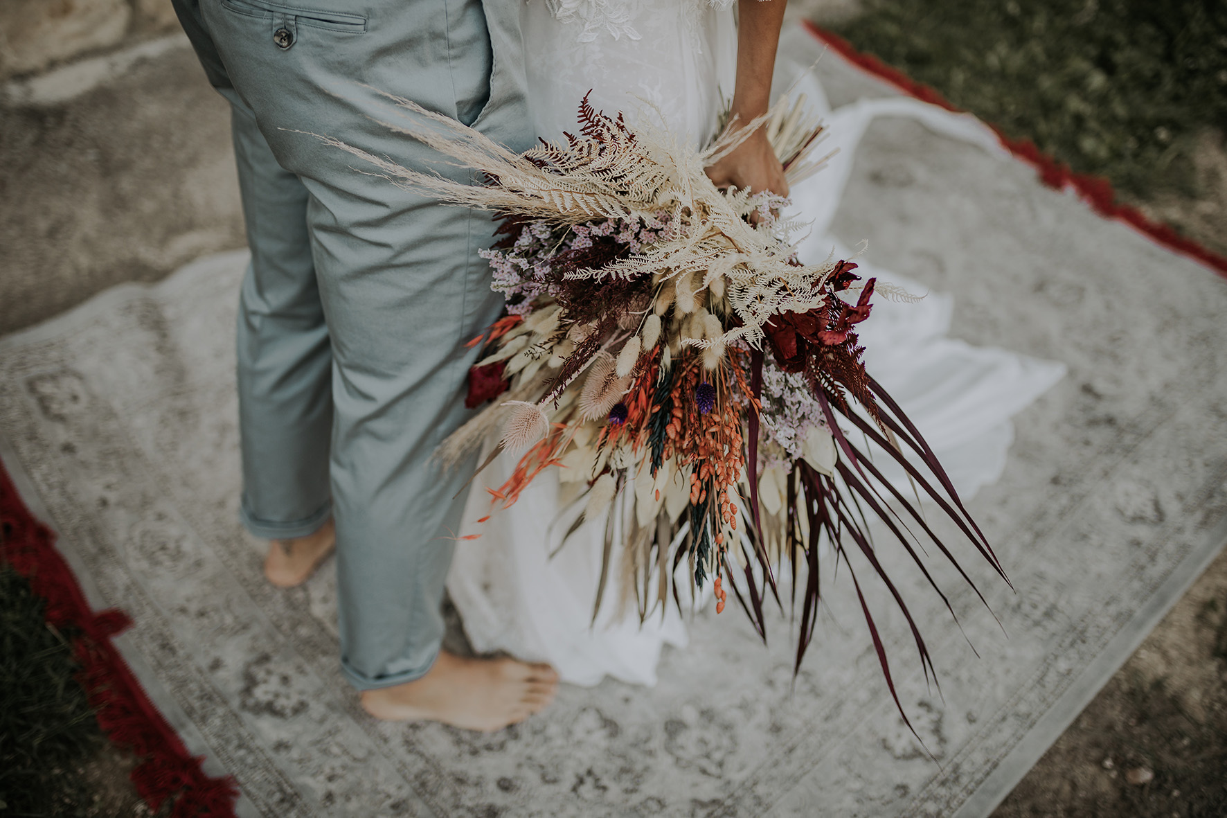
distance from camera to the rolled trouser cuff at (389, 678) = 1143 mm
depth to the dried flower bouquet at (683, 363) = 873 mm
Euclidean distance the rolled trouser cuff at (389, 678) to the dried flower bouquet at (683, 363) = 584 mm
point (347, 285) depth value = 880 mm
point-to-point distance point (6, 312)–point (154, 512) = 527 mm
depth at point (6, 312) = 1604 mm
